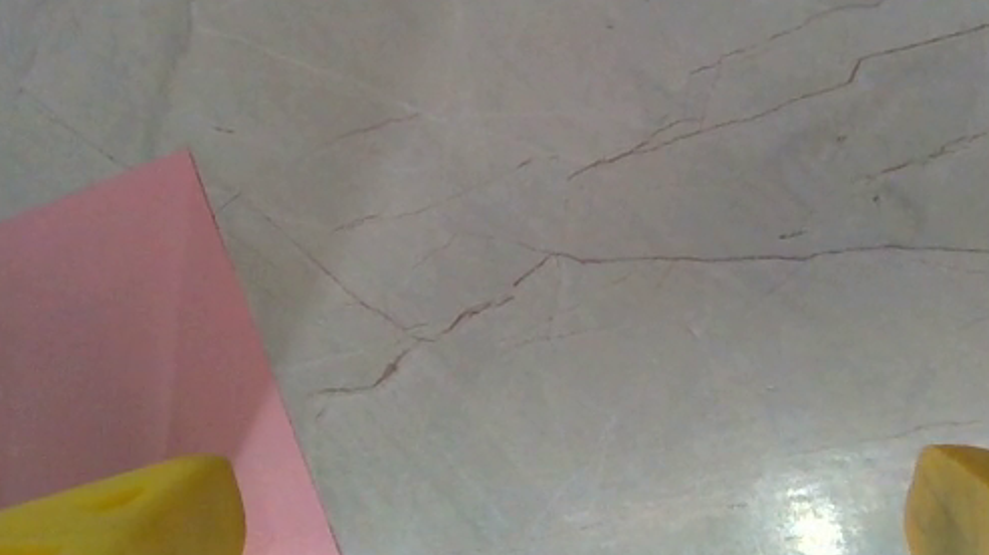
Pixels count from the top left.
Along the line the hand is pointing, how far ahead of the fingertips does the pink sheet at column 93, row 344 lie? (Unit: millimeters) About 91 mm.
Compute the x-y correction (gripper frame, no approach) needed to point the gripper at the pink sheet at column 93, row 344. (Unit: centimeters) Left 11.8 cm, down 4.7 cm.
